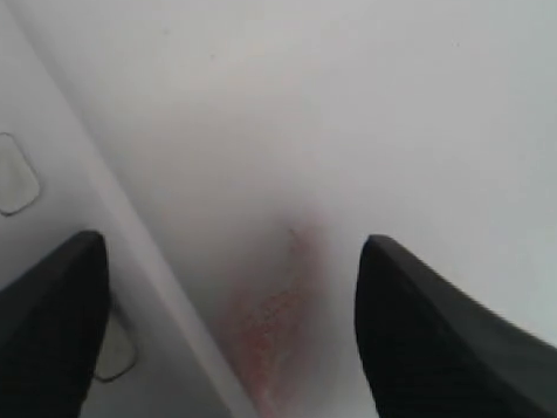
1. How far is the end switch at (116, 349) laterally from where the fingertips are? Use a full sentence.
The left-right offset of the end switch at (116, 349) with respect to the end effector is 2.5 cm to the left.
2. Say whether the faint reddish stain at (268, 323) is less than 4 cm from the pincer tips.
Yep
